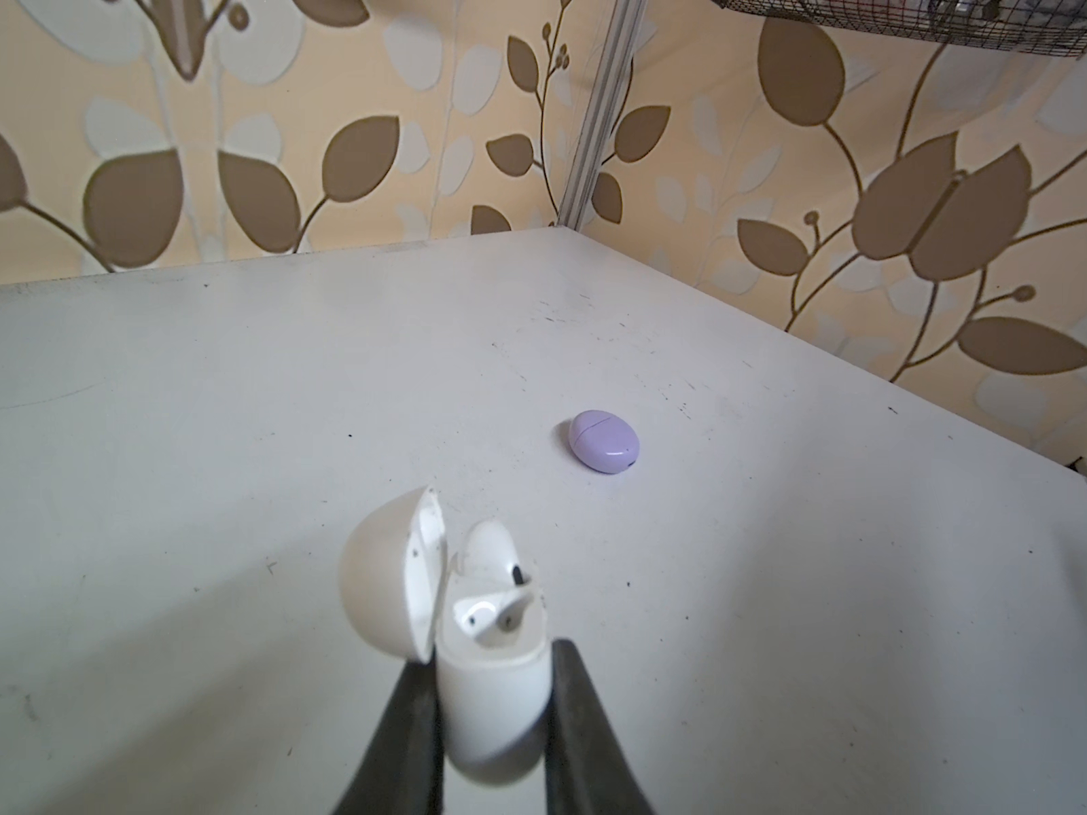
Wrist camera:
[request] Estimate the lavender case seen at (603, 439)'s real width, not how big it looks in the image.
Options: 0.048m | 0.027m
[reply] 0.048m
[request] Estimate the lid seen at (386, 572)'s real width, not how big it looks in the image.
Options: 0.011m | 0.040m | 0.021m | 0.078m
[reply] 0.021m
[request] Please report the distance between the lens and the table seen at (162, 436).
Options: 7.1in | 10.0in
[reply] 10.0in
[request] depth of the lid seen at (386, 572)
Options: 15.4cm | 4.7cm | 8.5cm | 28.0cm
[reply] 8.5cm
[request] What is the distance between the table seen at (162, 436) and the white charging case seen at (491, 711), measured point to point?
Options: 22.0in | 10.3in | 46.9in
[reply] 10.3in
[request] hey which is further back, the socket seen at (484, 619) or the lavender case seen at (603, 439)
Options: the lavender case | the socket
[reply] the lavender case
